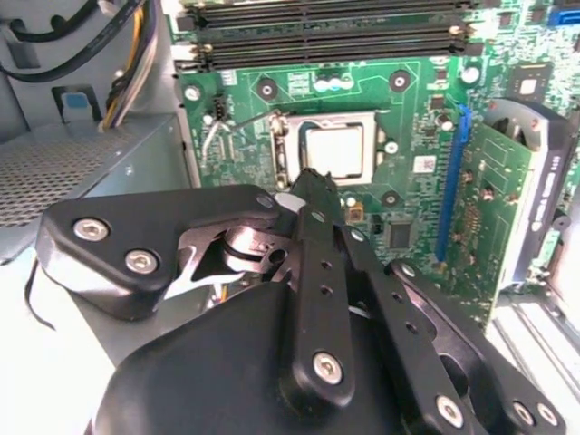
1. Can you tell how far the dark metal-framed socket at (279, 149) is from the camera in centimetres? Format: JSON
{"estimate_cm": 22.1}
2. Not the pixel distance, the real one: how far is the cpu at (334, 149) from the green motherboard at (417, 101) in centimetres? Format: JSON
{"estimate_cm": 5.5}
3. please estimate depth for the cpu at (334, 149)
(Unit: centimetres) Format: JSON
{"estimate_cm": 21.8}
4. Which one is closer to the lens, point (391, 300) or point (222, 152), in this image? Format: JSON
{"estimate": "point (391, 300)"}
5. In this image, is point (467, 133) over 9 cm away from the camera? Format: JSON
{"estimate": true}
